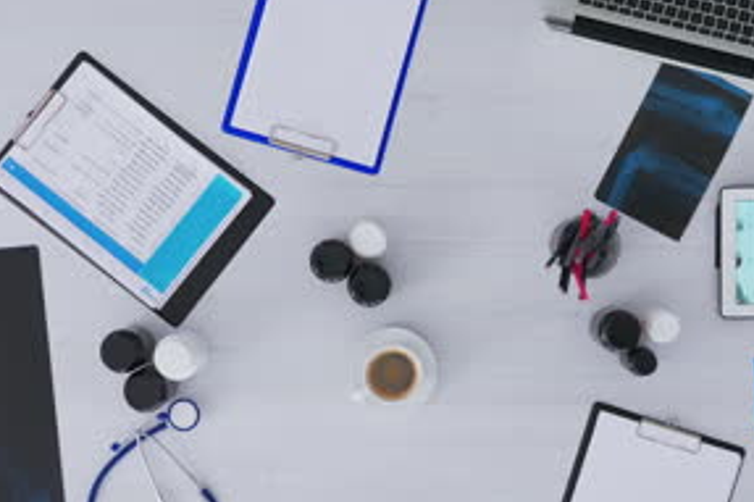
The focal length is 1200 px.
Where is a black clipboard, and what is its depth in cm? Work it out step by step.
Position in the image: (219, 243)
Endpoints: (43, 98), (229, 261)
Span in the image = √((229 − 43)² + (261 − 98)²) = 247 px
Real span ≈ 35.1 cm
Depth = focal length × real span ÷ span in the image = 1200 × 35.1 ÷ 247 = 170.5 cm
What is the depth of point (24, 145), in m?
1.696
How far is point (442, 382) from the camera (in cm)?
170.9
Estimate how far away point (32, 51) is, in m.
1.702
